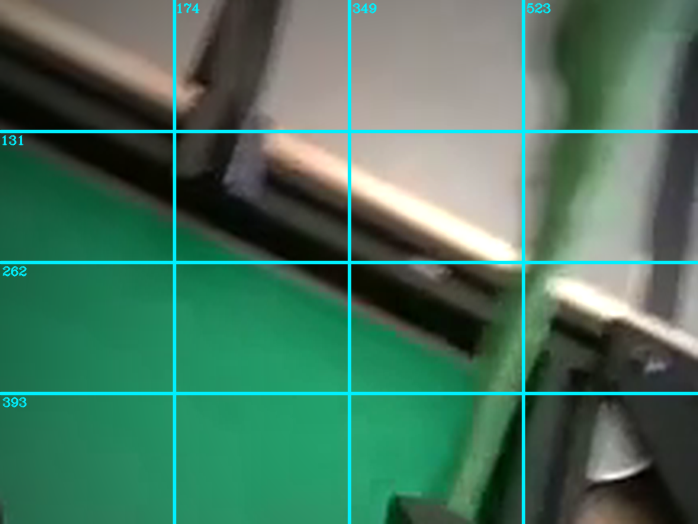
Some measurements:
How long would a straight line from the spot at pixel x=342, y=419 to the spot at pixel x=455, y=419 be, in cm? 3.4
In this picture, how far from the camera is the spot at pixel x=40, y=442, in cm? 25.0
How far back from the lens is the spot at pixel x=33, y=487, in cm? 24.4
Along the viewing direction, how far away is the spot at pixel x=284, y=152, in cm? 29.4
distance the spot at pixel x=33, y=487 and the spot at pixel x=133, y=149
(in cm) 10.0
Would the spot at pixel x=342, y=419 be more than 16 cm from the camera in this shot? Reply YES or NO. YES
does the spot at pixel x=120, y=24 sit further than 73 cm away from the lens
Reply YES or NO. YES
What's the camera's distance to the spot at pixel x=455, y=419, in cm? 30.2
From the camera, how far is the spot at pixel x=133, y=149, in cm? 29.1
